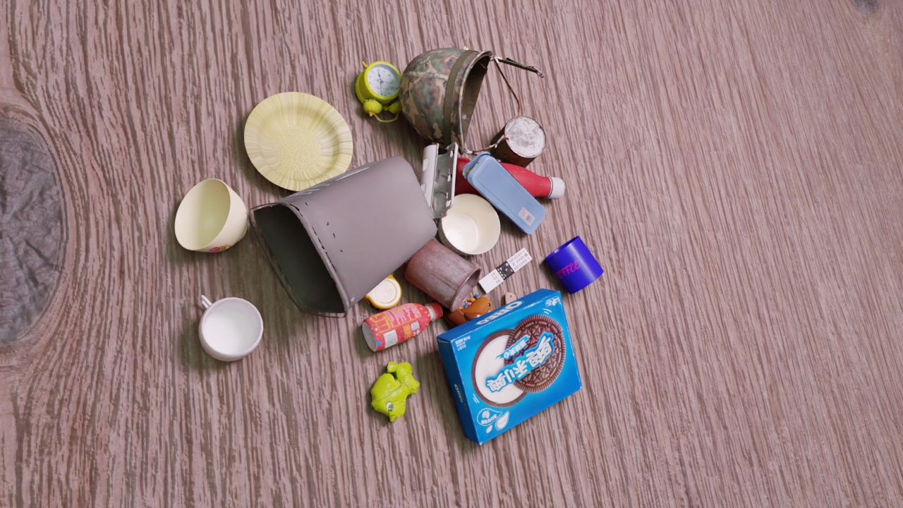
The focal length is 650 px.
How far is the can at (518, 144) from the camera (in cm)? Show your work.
Edges: (537, 122), (501, 161)
Real size ≈ 10.5 cm
Apparent size = √((537 - 501)² + (161 - 122)²) = 53 px
Depth = focal length · real size / apparent size = 650 · 10.5 / 53 = 128.8 cm
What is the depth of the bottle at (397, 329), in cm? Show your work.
Edges: (364, 337), (442, 307)
Real size ≈ 14.3 cm
Apparent size = √((442 - 364)² + (337 - 307)²) = 84 px
Depth = focal length · real size / apparent size = 650 · 14.3 / 84 = 110.7 cm
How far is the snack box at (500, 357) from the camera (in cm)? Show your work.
Edges: (451, 393), (571, 339)
Real size ≈ 23.0 cm
Apparent size = √((571 - 451)² + (393 - 339)²) = 132 px
Depth = focal length · real size / apparent size = 650 · 23.0 / 132 = 113.3 cm
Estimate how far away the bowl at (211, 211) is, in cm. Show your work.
Edges: (211, 178), (211, 252)
Real size ≈ 11.8 cm
Apparent size = 252 - 178 = 74 px
Depth = focal length · real size / apparent size = 650 · 11.8 / 74 = 103.6 cm
